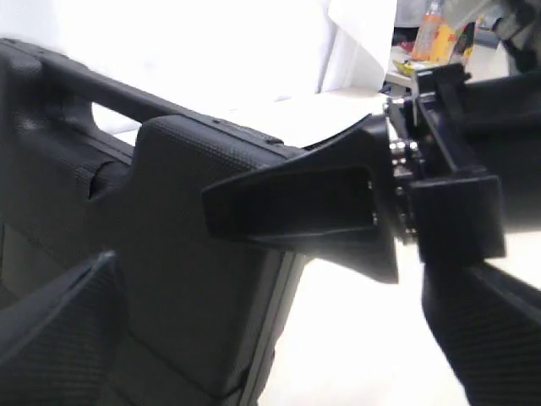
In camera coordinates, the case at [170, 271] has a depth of 190 mm.
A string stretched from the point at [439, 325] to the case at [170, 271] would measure 124 mm.
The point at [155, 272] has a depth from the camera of 195 mm.
